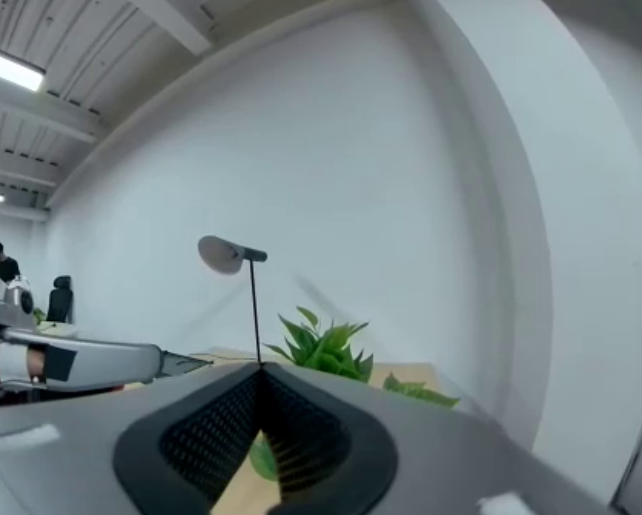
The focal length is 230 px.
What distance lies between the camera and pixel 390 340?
0.862m

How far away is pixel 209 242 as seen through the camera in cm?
62.0

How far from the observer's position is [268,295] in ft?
3.324

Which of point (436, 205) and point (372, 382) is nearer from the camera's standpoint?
point (372, 382)

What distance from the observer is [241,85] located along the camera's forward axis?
1148 millimetres

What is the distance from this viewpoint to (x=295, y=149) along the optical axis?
1.024 metres

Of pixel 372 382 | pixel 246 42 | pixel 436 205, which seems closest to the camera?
pixel 372 382

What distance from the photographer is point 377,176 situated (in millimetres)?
918

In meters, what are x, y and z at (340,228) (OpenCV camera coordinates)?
(0.078, -0.117, 0.947)

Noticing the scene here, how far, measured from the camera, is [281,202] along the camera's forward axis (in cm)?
102.5

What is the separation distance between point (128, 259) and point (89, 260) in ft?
2.691

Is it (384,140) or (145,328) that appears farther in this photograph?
(145,328)

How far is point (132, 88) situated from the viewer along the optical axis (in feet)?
4.566

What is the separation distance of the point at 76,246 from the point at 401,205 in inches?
122.04

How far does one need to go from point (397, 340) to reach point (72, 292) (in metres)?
3.116

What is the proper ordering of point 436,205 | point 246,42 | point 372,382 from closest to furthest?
point 372,382, point 436,205, point 246,42

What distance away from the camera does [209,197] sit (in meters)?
1.148

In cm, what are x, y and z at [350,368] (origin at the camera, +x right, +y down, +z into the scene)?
(3.6, 12.0, 24.7)

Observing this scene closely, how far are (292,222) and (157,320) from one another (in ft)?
3.549

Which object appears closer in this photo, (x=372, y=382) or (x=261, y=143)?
(x=372, y=382)

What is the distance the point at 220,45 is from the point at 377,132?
3.979ft

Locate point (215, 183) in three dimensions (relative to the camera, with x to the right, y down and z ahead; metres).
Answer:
(-0.560, -0.408, 1.143)

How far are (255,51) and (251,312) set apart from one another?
1.576 metres
